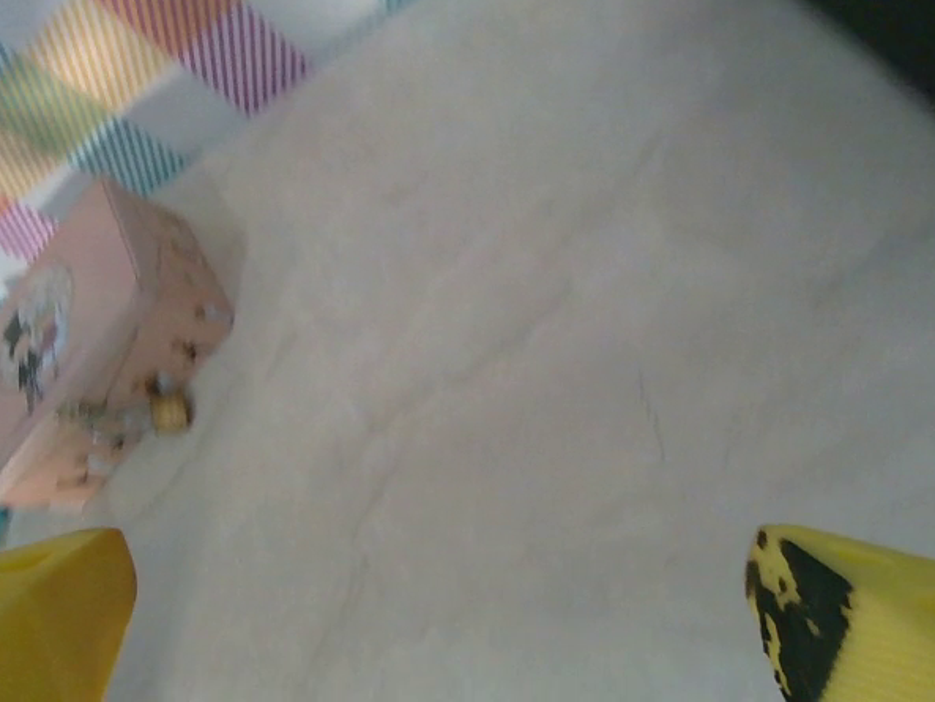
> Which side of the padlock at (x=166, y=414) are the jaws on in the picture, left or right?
right
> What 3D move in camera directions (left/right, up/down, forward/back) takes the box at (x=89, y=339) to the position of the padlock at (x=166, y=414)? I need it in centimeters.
right by 4.4, down by 5.9, forward by 3.2
